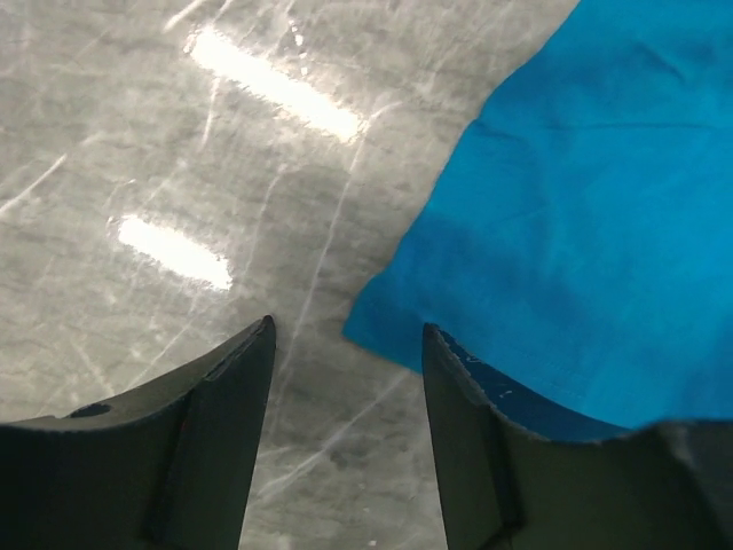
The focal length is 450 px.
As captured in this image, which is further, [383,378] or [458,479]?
[383,378]

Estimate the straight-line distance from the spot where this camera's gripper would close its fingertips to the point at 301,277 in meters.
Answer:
0.023

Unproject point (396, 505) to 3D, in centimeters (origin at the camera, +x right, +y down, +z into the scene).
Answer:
(1.2, 8.8, 17.1)

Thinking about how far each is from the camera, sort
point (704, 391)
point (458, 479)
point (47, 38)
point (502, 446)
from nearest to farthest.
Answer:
point (502, 446) → point (458, 479) → point (47, 38) → point (704, 391)

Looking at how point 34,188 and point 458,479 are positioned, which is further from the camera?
point 34,188

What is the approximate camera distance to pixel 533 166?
14.7 cm

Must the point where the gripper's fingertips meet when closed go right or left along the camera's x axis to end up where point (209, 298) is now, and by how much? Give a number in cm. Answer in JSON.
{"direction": "left", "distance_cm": 4.6}

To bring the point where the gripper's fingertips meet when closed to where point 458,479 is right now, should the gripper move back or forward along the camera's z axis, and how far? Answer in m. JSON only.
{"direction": "back", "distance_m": 0.058}

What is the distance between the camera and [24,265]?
0.141 metres

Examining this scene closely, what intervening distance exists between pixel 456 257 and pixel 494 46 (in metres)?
0.068

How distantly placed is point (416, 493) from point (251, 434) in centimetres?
8.1

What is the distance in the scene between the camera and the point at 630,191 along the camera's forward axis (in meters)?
0.152

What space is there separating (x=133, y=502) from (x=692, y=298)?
0.604 ft

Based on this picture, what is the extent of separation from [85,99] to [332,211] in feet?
0.266

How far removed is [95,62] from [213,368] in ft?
0.330

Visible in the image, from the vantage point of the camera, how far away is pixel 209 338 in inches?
5.96

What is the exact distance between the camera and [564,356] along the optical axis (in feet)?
0.533

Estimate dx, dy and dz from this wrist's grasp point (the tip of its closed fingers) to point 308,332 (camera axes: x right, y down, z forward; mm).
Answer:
(-13, 1, 5)

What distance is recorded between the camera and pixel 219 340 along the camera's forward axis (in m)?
0.152

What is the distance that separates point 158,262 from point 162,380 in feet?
0.207

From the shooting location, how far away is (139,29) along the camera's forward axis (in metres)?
0.130

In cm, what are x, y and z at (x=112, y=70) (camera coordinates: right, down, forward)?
(-7.5, -6.2, 13.2)

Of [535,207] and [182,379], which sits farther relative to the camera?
[535,207]

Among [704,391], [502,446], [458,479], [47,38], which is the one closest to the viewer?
[502,446]

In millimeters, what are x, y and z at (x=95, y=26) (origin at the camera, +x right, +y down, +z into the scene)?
(-79, -73, 129)

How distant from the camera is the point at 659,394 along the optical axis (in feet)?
0.554

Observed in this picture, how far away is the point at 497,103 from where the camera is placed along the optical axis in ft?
0.470
